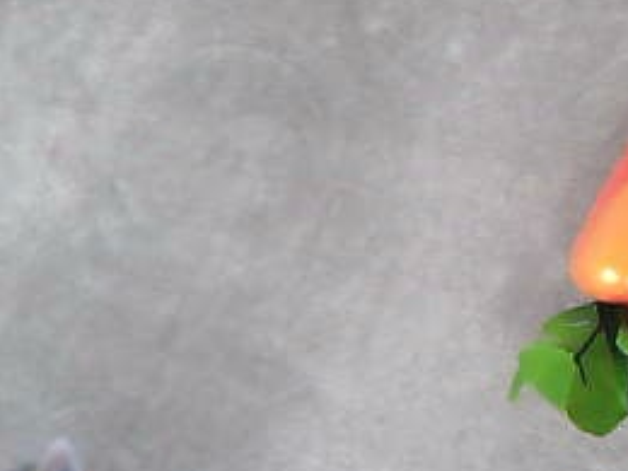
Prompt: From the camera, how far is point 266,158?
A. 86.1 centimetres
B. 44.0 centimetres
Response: B. 44.0 centimetres

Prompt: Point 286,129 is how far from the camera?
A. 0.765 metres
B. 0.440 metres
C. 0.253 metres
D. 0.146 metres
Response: B. 0.440 metres

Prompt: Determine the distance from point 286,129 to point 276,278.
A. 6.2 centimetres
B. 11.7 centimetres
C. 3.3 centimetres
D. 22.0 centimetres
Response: A. 6.2 centimetres

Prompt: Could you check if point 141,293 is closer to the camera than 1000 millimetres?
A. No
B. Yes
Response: B. Yes

